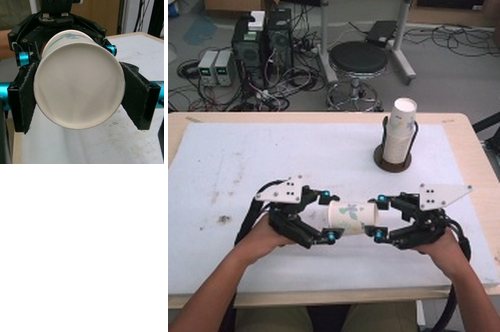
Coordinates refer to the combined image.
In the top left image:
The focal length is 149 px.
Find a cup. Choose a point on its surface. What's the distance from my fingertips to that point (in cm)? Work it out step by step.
Where the fingertips would meet: at (77, 90), depth ≈ 11.2 cm
Cup: at (78, 85), depth ≈ 8.5 cm
Forward = object depth − fingertip depth = 8.5 − 11.2 = -2.7 cm
Right of the fingertips ≈ -0.2 cm
Down from the fingertips ≈ -0.5 cm
Distance = √(forward² + right² + down²) = √((-2.7)² + (-0.2)² + (-0.5)²) = 2.8 cm
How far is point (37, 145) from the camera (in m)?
0.239
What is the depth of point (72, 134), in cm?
25.0
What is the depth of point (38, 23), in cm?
21.2
